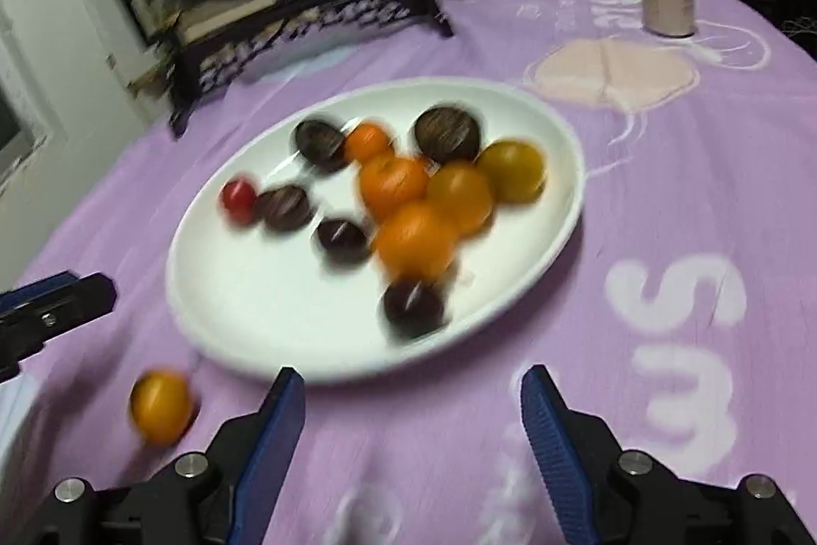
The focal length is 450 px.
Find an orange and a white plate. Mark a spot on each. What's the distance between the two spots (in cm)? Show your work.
Orange: at (416, 240), depth: about 20.7 cm
White plate: at (257, 300), depth: about 25.1 cm
Gap across the image: about 9.7 cm
Depth gap = 25.1 - 20.7 = 4.4 cm
Straight-line distance = sqrt(gap across the image^2 + depth gap^2) = sqrt(9.7^2 + 4.4^2) = 10.7 cm
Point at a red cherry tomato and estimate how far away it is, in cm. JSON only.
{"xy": [236, 197], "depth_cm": 28.6}
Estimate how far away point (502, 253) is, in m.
0.231
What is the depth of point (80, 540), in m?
0.049
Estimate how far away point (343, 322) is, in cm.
22.5
